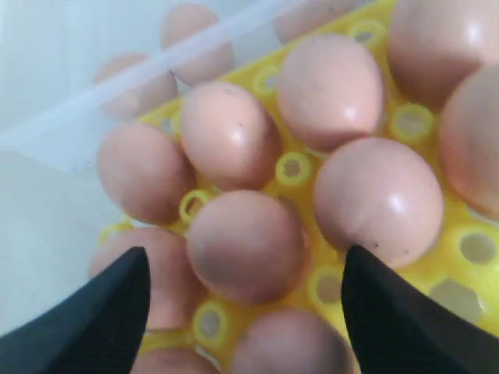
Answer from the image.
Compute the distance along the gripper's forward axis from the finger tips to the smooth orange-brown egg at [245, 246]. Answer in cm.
approx. 0.9 cm
